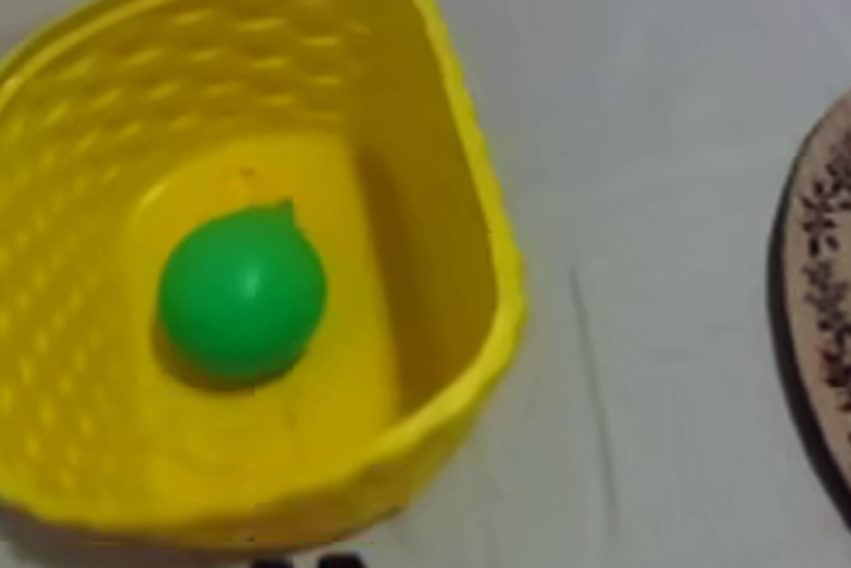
the yellow basket/the pear farther from lens: The pear
the pear width, estimated: 7.4 cm
